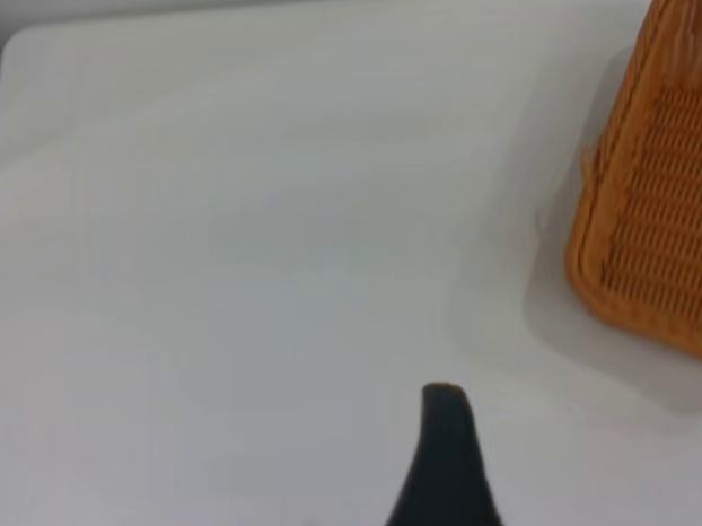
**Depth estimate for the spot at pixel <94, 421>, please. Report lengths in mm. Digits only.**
521

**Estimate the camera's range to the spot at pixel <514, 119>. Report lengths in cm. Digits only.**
61.5

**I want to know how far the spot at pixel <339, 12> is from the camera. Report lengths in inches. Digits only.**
26.4

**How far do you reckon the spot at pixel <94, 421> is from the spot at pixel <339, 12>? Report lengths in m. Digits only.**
0.429

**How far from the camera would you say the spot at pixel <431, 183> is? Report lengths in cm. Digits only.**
59.2

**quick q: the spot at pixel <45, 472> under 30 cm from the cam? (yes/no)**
No.

